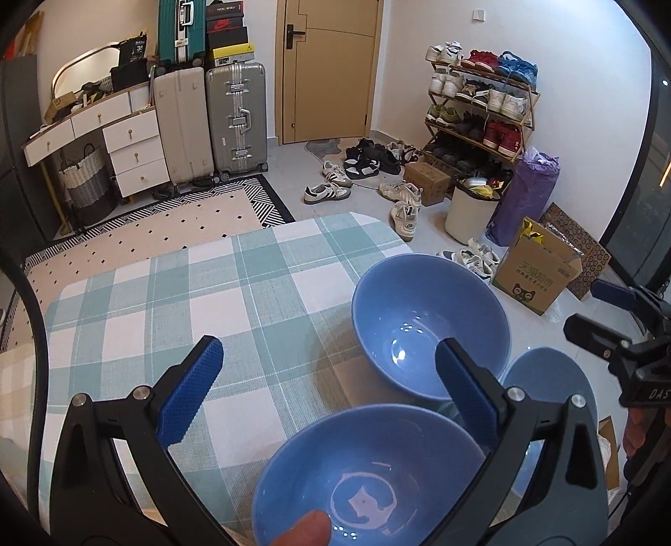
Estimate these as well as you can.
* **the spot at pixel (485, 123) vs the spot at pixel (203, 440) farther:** The spot at pixel (485, 123).
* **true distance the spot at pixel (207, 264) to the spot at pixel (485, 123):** 2016 millimeters.
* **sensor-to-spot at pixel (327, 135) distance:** 2783 millimeters.
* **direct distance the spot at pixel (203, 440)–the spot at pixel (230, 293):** 239 millimeters.
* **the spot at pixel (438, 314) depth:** 345 millimeters.
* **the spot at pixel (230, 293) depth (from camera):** 400 millimeters.
